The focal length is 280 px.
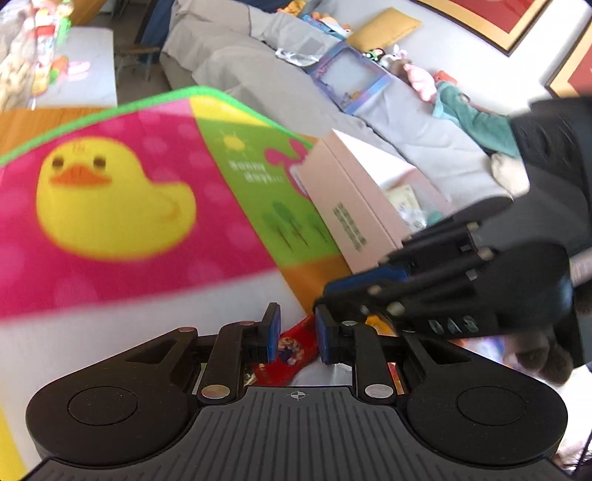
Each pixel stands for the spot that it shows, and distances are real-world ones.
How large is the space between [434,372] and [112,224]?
6.94 inches

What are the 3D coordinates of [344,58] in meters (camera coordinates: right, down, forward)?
(0.237, -0.927, 1.146)

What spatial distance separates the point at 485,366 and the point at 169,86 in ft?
5.880

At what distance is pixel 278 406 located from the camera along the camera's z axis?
5.7cm

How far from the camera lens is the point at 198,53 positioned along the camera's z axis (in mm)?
960

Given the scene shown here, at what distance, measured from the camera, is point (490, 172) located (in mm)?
825

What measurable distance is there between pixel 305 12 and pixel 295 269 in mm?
1999

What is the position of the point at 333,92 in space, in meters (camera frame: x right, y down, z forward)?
(0.169, -0.710, 1.151)

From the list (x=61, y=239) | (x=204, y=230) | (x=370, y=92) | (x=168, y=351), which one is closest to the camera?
(x=168, y=351)

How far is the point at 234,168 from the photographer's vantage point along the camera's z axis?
0.251 metres

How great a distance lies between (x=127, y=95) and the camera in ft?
3.521

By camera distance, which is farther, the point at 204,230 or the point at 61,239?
the point at 204,230

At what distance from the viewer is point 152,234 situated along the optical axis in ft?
0.520

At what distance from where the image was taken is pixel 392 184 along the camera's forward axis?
0.400 meters

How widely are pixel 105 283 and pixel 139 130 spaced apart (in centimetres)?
15.9

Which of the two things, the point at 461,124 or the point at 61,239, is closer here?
the point at 61,239

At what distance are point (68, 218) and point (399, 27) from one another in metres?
1.628

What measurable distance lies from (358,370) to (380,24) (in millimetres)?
1650

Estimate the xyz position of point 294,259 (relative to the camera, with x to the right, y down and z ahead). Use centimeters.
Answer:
(-0.2, 1.2, 21.7)

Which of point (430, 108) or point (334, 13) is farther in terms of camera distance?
point (334, 13)

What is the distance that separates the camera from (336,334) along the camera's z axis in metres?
0.106

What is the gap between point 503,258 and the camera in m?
0.087

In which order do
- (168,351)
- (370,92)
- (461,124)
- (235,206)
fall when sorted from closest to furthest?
(168,351) < (235,206) < (461,124) < (370,92)
